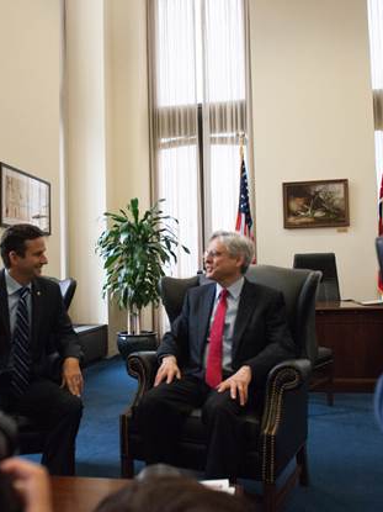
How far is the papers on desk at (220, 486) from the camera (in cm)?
151.0
